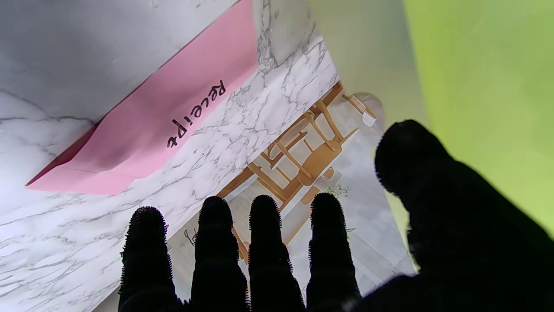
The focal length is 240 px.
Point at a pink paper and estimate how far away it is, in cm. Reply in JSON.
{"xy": [130, 146], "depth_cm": 16.2}
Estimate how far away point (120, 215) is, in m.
0.224
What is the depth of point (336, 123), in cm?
71.7
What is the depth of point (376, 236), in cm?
60.4
